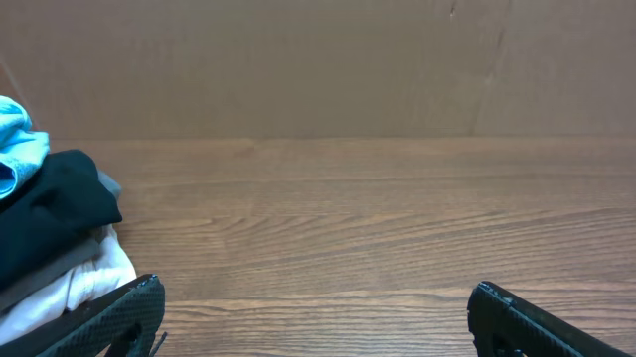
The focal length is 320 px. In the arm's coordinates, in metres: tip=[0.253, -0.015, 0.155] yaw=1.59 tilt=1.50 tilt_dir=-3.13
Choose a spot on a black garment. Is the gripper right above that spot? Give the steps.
Black garment: pixel (63, 204)
Where the gripper would land: below the image
Error right in the image ≈ -0.189 m
Error up in the image ≈ 0.134 m
Image right, in the arm's axes = (cos(yaw), sin(yaw)) = (cos(1.59), sin(1.59)) = (-0.019, 1.000)
Image up, in the arm's axes = (-sin(yaw), cos(yaw)) = (-1.000, -0.019)
Move = error right × image right + error up × image up = -0.189 × (-0.019, 1.000) + 0.134 × (-1.000, -0.019) = (-0.130, -0.192) m
New position = tip + move = (0.253, -0.015) + (-0.130, -0.192) = (0.123, -0.207) m
Distance to move = √((-0.130)² + (-0.192)²) = 0.232 m
Lined up (within 0.02 m)? 0.232 ≥ 0.02, so no
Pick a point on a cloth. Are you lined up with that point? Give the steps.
Cloth: pixel (104, 272)
Where the gripper would land: below the image
Error right in the image ≈ -0.184 m
Error up in the image ≈ 0.140 m
Image right, in the arm's axes = (cos(yaw), sin(yaw)) = (cos(1.59), sin(1.59)) = (-0.019, 1.000)
Image up, in the arm's axes = (-sin(yaw), cos(yaw)) = (-1.000, -0.019)
Move = error right × image right + error up × image up = -0.184 × (-0.019, 1.000) + 0.140 × (-1.000, -0.019) = (-0.137, -0.187) m
New position = tip + move = (0.253, -0.015) + (-0.137, -0.187) = (0.116, -0.202) m
Distance to move = √((-0.137)² + (-0.187)²) = 0.232 m
Lined up (within 0.02 m)? 0.232 ≥ 0.02, so no
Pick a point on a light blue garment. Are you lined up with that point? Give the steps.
Light blue garment: pixel (23, 143)
Where the gripper would land: below the image
Error right in the image ≈ -0.271 m
Error up in the image ≈ 0.207 m
Image right, in the arm's axes = (cos(yaw), sin(yaw)) = (cos(1.59), sin(1.59)) = (-0.019, 1.000)
Image up, in the arm's axes = (-sin(yaw), cos(yaw)) = (-1.000, -0.019)
Move = error right × image right + error up × image up = -0.271 × (-0.019, 1.000) + 0.207 × (-1.000, -0.019) = (-0.202, -0.275) m
New position = tip + move = (0.253, -0.015) + (-0.202, -0.275) = (0.051, -0.290) m
Distance to move = √((-0.202)² + (-0.275)²) = 0.341 m
Lined up (within 0.02 m)? 0.341 ≥ 0.02, so no
